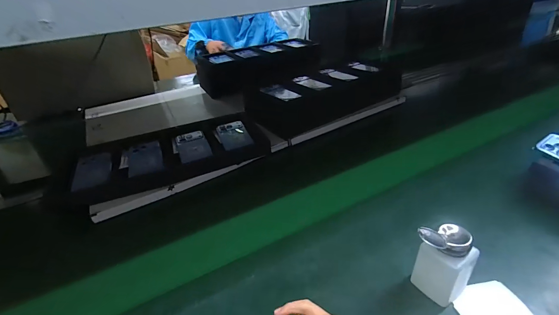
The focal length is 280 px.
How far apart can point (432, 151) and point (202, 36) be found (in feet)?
4.559

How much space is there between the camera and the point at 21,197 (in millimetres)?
666

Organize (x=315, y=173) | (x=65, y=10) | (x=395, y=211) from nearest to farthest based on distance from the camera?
(x=65, y=10) → (x=395, y=211) → (x=315, y=173)

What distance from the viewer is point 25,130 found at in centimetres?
104.7

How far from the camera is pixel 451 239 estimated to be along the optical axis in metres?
0.335

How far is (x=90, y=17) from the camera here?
241 millimetres

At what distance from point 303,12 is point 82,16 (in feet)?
6.827

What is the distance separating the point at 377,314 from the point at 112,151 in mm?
692

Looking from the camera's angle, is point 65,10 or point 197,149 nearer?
point 65,10

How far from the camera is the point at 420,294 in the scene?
0.377m

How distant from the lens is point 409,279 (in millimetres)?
394

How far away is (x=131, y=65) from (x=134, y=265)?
0.982 meters

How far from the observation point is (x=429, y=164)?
69.5 centimetres

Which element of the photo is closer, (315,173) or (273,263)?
(273,263)

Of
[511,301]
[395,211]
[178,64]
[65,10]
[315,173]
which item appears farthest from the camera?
[178,64]

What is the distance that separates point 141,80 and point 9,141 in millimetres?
520

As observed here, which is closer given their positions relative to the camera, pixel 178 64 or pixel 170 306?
pixel 170 306

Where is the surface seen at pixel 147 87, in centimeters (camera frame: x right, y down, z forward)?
(-60.1, -31.9, 126.6)

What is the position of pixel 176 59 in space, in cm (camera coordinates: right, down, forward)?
(-83.4, -79.3, 225.9)

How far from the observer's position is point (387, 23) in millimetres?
1602

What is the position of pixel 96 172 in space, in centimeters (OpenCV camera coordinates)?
(-42.0, 3.5, 63.8)

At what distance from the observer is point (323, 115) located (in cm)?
87.7

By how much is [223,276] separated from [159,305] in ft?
0.308
